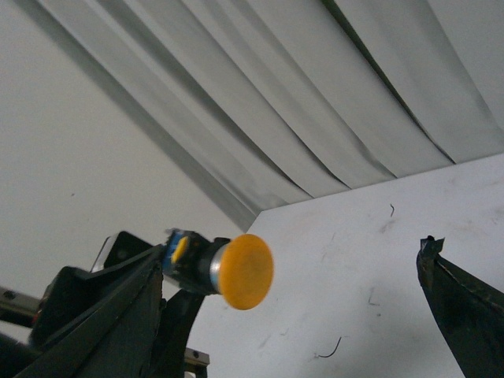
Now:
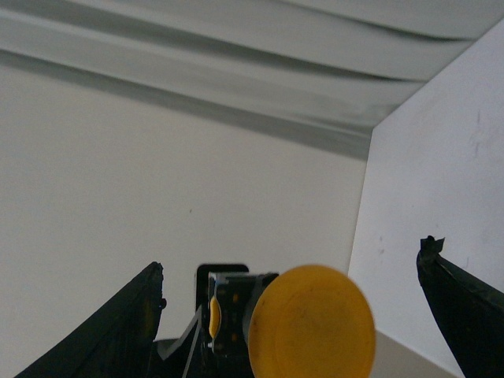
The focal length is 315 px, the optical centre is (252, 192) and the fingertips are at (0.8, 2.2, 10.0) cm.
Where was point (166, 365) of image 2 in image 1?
[82, 284]
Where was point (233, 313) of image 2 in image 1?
[192, 251]
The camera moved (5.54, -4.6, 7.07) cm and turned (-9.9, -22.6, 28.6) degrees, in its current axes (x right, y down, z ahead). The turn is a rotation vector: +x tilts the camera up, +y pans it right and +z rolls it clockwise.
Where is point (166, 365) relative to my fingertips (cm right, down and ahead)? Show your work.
In image 1: (82, 284)
Lens distortion: small
Without the rotation = (82, 284) rotated by (9.9, 22.6, -28.6) degrees = (262, 255)
Shift in y = 255 - 365 = -110 px
Pixels from centre = 255 - 192 = 63 px
Depth = (focal length * move down - pixels from centre * move ahead) / shift = (315 * (-4.6) - 63 * 7.07) / (-110) = (-1449 - 445.41) / (-110) = -1894.41 / (-110) = 17.2 cm
Right of the camera = (x - centre x) * depth / focal length = (166 - 252) * 17.2 / 315 = -4.7 cm
Down from the camera = (y - centre y) * depth / focal length = (365 - 192) * 17.2 / 315 = 9.4 cm
From the fingertips = (right, down, depth) - fingertips = (-4.7, 9.4, 17.2) - (0.8, 2.2, 10.0) = (-5.5, 7.2, 7.2) cm
Between the fingers? no
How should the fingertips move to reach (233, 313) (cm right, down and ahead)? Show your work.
In image 1: (192, 251)
Lens distortion: small
Without the rotation = (192, 251) rotated by (9.9, 22.6, -28.6) degrees = (335, 188)
Shift in y = 188 - 313 = -125 px
Pixels from centre = 188 - 192 = -4 px
Depth = (focal length * move down - pixels from centre * move ahead) / shift = (315 * (-4.6) - (-4) * 7.07) / (-125) = (-1449 - (-28.28)) / (-125) = -1420.72 / (-125) = 11.4 cm
Right of the camera = (x - centre x) * depth / focal length = (233 - 252) * 11.4 / 315 = -0.7 cm
Down from the camera = (y - centre y) * depth / focal length = (313 - 192) * 11.4 / 315 = 4.4 cm
From the fingertips = (right, down, depth) - fingertips = (-0.7, 4.4, 11.4) - (0.8, 2.2, 10.0) = (-1.5, 2.2, 1.4) cm
Between the fingers? no
